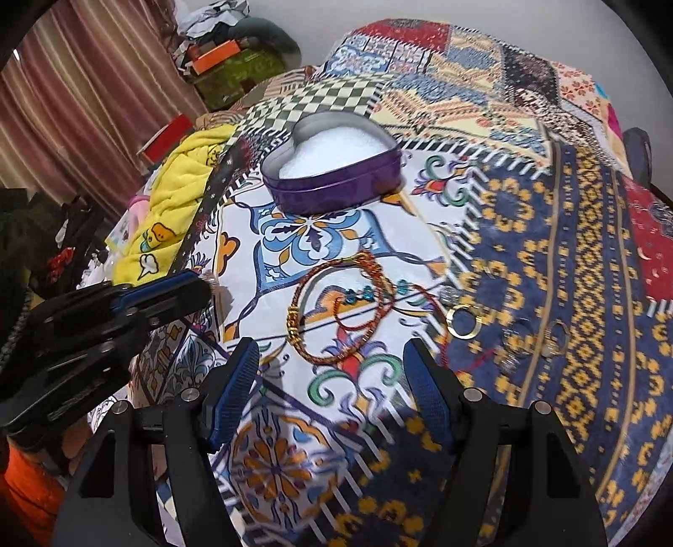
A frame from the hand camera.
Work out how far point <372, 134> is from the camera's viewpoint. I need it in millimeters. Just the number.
173
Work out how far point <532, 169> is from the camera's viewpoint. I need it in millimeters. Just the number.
136
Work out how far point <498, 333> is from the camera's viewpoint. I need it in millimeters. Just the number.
117
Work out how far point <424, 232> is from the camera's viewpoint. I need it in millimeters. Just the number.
155
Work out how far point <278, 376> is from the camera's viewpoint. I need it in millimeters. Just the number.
128
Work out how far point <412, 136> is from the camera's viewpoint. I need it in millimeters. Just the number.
188
